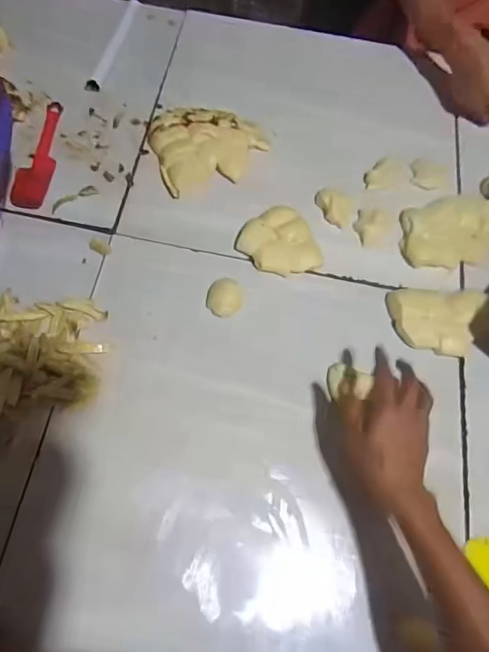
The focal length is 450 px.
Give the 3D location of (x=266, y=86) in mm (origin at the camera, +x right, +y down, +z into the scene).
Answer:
(36, -408, 743)

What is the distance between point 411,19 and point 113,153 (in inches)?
23.49

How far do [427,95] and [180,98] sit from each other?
16.25 inches

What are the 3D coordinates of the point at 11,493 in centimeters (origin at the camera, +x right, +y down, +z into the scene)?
(-25.8, 18.4, 48.6)

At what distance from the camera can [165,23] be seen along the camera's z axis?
2.603 ft

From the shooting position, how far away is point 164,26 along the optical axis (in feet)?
2.594

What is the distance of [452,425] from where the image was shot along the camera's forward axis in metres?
0.594

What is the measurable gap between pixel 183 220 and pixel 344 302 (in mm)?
311

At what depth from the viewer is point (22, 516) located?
1.591 feet

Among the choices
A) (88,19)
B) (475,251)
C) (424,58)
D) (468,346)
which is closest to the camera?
(468,346)

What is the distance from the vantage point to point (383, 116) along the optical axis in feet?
2.460

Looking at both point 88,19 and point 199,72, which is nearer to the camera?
point 199,72

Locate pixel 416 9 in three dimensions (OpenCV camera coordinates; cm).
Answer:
(30.2, -56.0, 78.1)

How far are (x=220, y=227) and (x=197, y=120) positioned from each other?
183 mm

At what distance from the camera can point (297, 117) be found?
749 mm

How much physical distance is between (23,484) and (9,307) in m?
0.216

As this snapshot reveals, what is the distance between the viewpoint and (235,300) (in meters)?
0.600

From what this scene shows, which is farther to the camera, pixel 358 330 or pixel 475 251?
pixel 358 330

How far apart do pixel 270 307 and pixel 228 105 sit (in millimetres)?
352

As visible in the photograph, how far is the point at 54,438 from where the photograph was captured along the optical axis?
511 millimetres

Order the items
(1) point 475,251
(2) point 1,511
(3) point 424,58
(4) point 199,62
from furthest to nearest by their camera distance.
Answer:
(3) point 424,58 → (4) point 199,62 → (1) point 475,251 → (2) point 1,511

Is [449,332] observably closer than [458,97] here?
Yes

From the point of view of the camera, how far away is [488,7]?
29.49 inches
